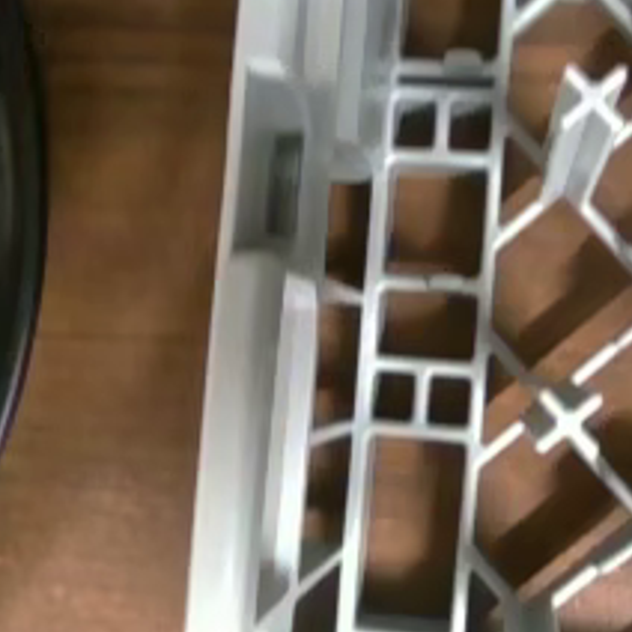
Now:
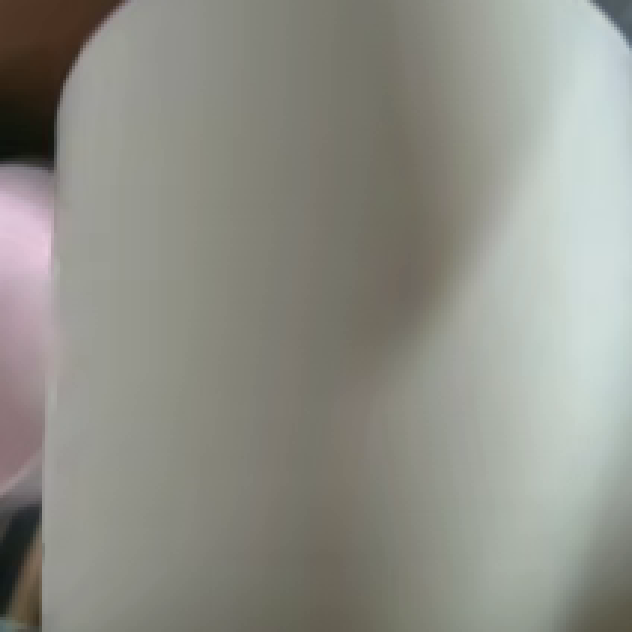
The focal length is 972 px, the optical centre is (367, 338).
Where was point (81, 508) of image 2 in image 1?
moved
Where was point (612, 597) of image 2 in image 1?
moved
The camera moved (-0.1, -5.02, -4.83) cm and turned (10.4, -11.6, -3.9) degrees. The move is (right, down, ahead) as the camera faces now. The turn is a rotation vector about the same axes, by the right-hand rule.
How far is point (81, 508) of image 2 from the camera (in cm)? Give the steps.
Same point in image 1: it moved, so can't triangulate
Depth by eye: about 8.3 cm
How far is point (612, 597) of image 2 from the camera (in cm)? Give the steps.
Same point in image 1: it moved, so can't triangulate
Depth by eye: about 8.0 cm
